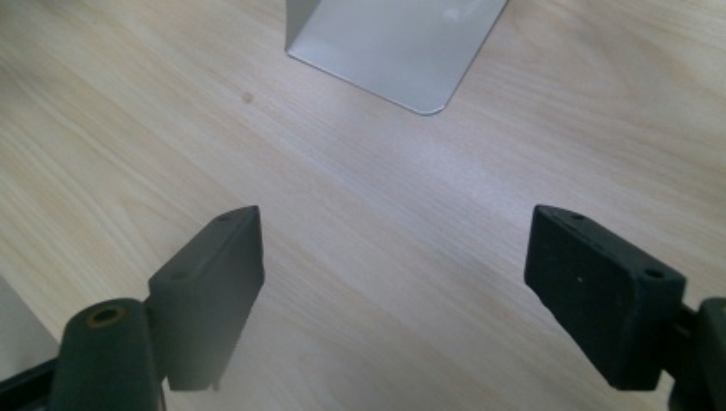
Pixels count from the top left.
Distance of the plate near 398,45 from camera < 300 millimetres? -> Yes
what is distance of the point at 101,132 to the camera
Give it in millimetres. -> About 203 millimetres
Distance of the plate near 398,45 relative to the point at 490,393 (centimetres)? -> About 15.2 centimetres
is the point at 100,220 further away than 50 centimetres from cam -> No
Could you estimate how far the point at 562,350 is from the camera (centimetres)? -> About 13.4 centimetres
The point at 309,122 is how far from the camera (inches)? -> About 6.9 inches
